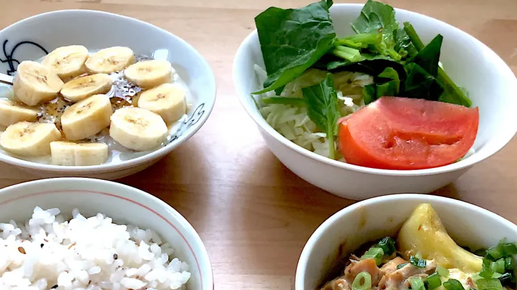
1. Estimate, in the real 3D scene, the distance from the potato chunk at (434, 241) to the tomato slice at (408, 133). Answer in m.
0.078
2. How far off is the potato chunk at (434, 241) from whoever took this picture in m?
0.340
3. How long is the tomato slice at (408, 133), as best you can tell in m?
0.068
